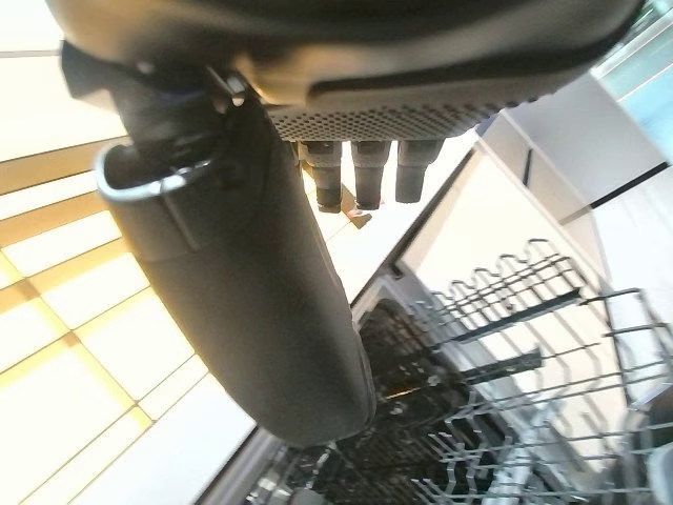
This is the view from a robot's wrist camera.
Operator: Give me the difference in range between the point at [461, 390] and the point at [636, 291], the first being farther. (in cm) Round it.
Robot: 17 centimetres
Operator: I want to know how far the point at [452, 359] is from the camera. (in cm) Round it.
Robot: 52 centimetres
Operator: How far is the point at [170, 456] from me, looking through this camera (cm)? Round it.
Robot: 25 centimetres
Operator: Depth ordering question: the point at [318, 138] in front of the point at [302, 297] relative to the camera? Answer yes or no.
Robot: no
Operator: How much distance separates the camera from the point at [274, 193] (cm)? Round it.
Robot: 6 centimetres
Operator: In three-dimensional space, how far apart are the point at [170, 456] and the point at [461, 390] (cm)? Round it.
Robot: 44 centimetres
